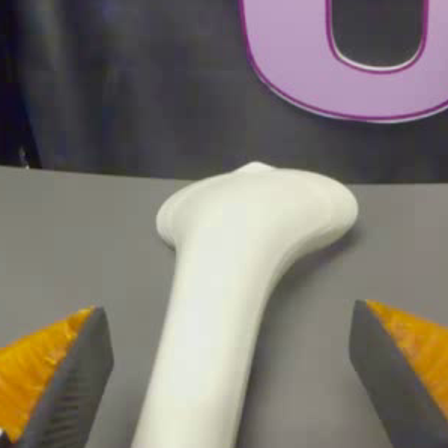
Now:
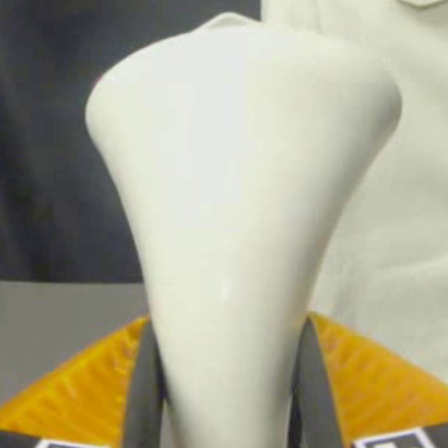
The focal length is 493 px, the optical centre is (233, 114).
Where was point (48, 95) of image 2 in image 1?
out of view
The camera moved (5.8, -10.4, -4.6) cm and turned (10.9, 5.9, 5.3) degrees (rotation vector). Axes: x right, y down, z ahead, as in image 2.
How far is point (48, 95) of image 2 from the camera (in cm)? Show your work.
Same point in image 1: out of view, so can't triangulate
Estimated depth ≈ 65.5 cm
